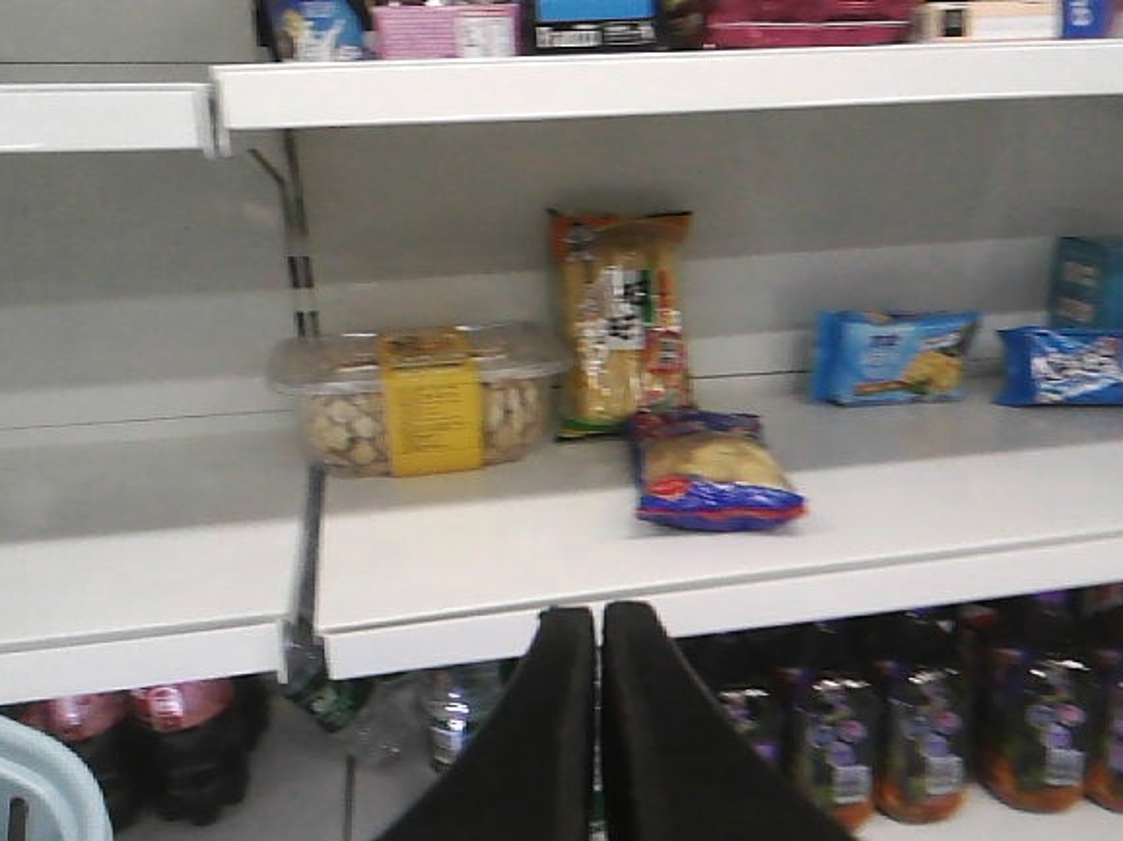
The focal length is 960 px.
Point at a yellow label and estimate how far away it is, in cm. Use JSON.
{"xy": [430, 379], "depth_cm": 71.7}
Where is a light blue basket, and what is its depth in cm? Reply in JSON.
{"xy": [37, 781], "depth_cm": 35.1}
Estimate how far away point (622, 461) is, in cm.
78.3
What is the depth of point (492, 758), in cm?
8.2
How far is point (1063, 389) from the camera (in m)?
0.897
